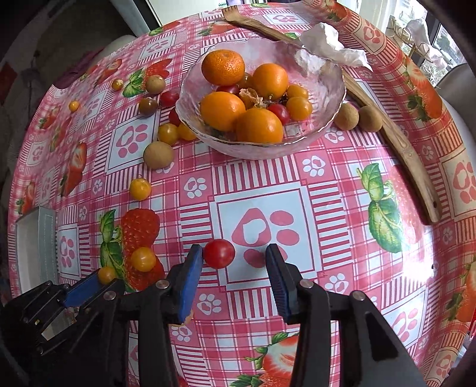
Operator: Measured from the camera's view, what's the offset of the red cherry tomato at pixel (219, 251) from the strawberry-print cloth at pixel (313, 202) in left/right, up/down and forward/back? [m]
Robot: Left 0.070 metres, down 0.033 metres, back 0.012 metres
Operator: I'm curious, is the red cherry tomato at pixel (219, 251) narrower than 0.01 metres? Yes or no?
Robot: No
